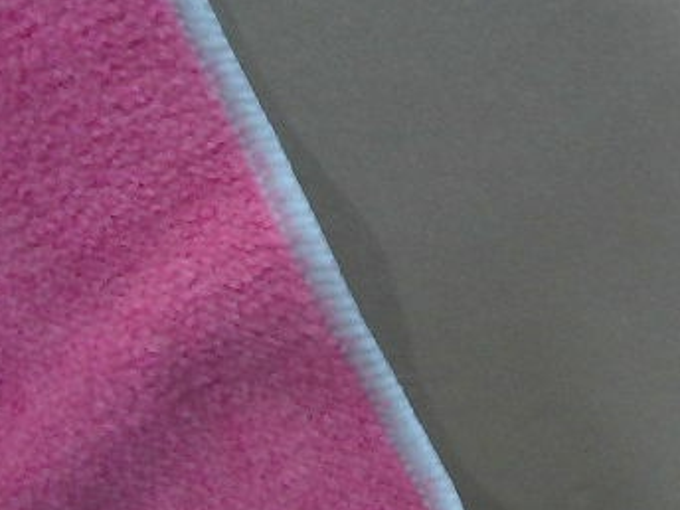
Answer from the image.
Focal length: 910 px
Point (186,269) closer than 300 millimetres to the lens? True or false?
true
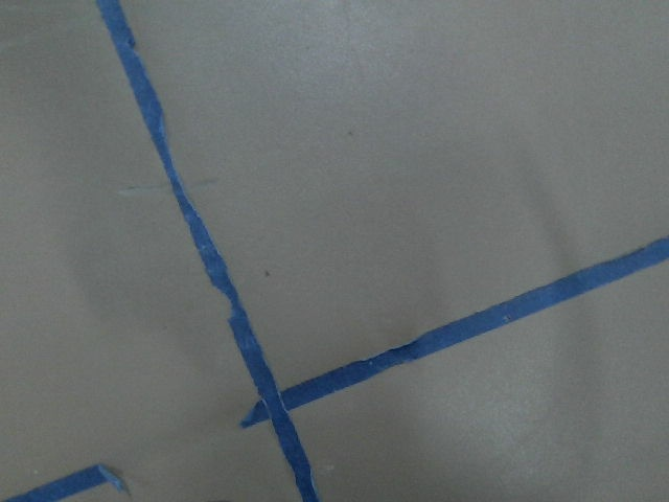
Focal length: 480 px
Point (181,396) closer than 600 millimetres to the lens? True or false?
true
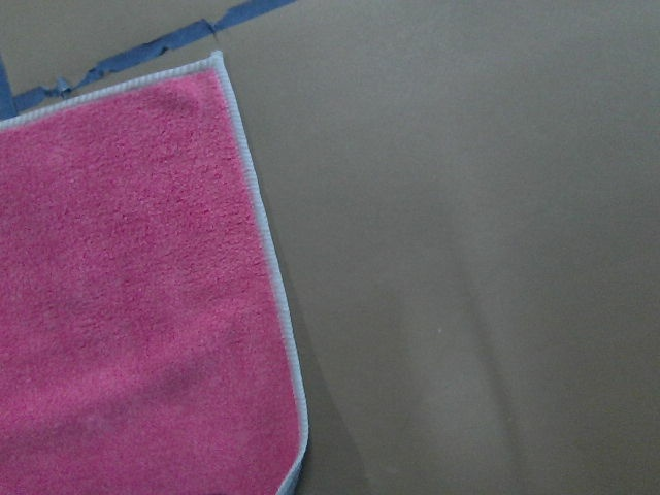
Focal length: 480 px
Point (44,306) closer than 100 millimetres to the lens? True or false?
false
